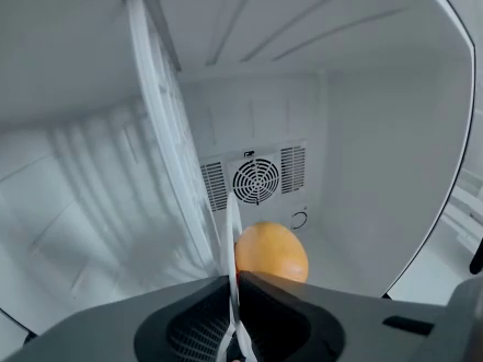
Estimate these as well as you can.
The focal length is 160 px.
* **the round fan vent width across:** 0.07 metres
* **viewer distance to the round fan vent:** 0.26 metres
